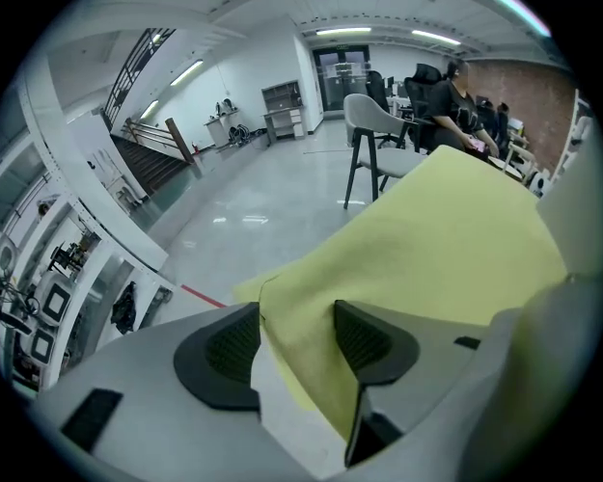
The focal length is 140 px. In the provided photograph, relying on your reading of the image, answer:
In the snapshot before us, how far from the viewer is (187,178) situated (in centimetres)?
189.9

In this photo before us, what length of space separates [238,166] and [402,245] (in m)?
2.743

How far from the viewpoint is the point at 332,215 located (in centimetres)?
111.9

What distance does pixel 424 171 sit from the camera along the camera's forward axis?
204 millimetres

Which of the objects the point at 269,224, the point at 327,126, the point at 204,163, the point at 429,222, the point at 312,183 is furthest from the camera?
the point at 327,126

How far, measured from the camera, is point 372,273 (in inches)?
4.37

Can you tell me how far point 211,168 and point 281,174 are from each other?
1.176 meters

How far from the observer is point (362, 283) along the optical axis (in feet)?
0.358

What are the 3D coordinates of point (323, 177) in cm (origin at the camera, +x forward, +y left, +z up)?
(152.5, -25.1, 70.6)

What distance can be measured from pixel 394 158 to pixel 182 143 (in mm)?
4148

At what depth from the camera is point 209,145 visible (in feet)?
11.204

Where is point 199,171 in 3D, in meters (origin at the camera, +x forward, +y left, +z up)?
(2.010, 1.757, 1.191)

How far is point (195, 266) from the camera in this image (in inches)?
40.82

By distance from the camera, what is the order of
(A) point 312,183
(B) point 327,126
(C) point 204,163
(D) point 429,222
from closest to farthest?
(D) point 429,222
(A) point 312,183
(C) point 204,163
(B) point 327,126

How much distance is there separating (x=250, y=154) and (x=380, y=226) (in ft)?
9.941

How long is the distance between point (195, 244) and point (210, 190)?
982mm

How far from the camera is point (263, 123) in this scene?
9.193 feet

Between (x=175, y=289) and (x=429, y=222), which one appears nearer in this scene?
(x=429, y=222)

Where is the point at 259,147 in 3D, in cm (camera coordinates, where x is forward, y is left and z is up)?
(265.0, 89.1, 196.5)

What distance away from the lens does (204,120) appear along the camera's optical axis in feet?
9.081

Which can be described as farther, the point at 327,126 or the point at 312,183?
the point at 327,126

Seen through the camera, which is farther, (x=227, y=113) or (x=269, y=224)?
(x=227, y=113)

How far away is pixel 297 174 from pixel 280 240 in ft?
3.463
